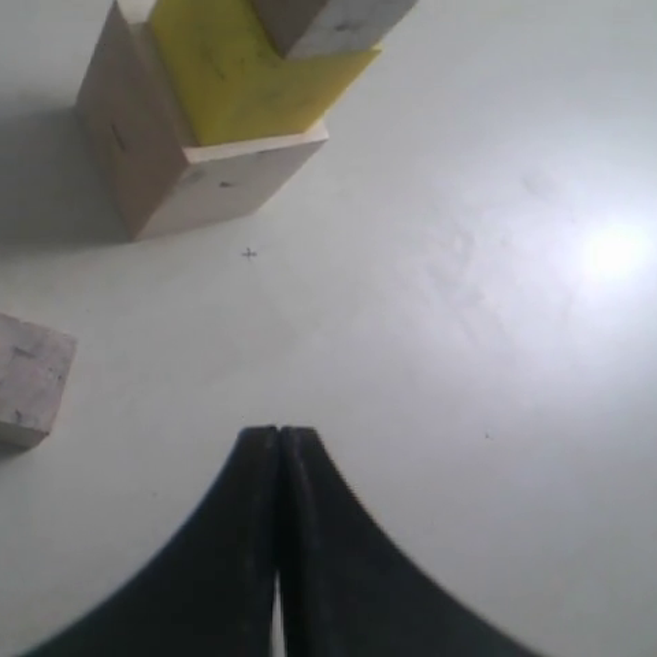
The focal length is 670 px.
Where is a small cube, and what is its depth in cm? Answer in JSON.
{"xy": [4, 390], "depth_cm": 25.0}
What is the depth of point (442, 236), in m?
0.450
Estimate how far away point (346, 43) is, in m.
0.246
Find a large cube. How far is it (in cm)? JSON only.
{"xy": [173, 184], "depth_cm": 29.2}
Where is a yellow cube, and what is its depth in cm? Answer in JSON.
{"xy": [240, 89], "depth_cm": 25.0}
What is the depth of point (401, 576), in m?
0.073
